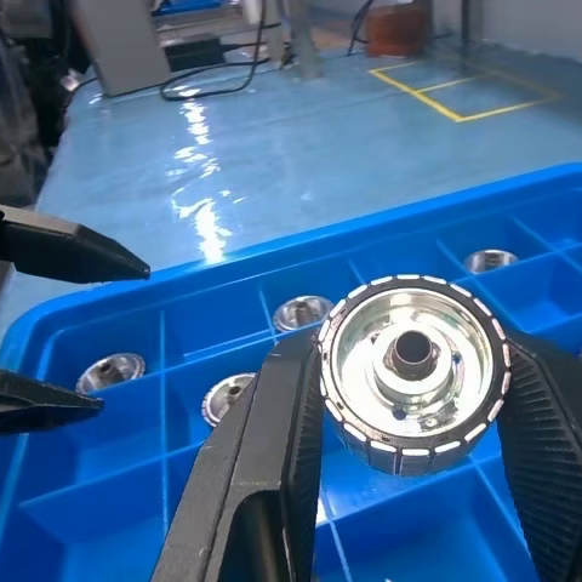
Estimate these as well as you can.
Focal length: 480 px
The distance from the camera to the short shiny silver metal roller at pixel <411, 369> is 3.3 inches.
To fit around the short shiny silver metal roller at pixel <411, 369>, the fingers should spread 1.3 inches.
